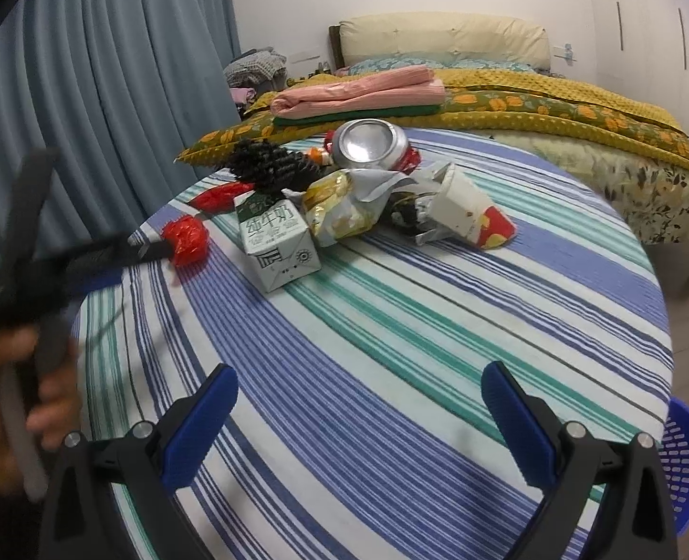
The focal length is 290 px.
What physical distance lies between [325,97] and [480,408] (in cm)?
55.3

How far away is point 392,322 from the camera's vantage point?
17.7 cm

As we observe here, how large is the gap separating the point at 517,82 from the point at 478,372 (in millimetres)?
1039

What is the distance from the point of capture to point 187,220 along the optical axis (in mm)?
276

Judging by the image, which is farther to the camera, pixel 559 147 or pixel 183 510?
pixel 559 147

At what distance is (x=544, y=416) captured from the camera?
0.065 m

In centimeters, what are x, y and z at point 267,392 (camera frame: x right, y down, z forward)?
(-4.4, 6.4, 15.5)

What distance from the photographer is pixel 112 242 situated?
0.433 ft

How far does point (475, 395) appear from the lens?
0.431 ft

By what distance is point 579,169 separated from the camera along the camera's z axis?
43.4 centimetres

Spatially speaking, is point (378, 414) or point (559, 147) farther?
point (559, 147)

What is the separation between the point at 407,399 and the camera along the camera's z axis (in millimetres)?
139

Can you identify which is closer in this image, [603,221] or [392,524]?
[392,524]

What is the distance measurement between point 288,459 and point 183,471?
0.074 m

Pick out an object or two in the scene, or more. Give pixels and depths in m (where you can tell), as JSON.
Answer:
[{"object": "blue perforated basket", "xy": [683, 458]}, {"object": "round striped table", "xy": [406, 334], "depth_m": 0.168}, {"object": "flattened paper cup", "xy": [463, 205], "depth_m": 0.195}, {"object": "bed", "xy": [573, 110], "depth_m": 0.400}, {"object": "crushed silver can", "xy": [370, 143], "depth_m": 0.224}, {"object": "yellow snack bag", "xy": [339, 205], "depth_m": 0.201}]

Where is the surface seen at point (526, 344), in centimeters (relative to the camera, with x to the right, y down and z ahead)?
(10.6, 3.7, 14.4)

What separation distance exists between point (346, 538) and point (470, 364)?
11.0cm

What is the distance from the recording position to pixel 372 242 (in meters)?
0.239
